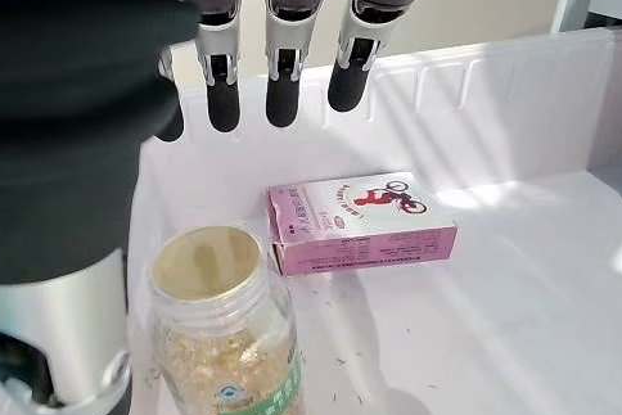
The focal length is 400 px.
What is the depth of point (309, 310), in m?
0.233
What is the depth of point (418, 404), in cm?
18.2
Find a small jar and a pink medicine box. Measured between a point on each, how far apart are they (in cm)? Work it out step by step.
Small jar: at (225, 350), depth ~ 13.1 cm
Pink medicine box: at (368, 221), depth ~ 25.1 cm
Offset in the image plane ~ 8.9 cm
Depth offset = 25.1 - 13.1 = 12.0 cm
Straight-line distance = sqrt(offset in the image plane**2 + depth offset**2) = sqrt(8.9**2 + 12.0**2) = 14.9 cm
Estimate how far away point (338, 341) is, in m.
0.214
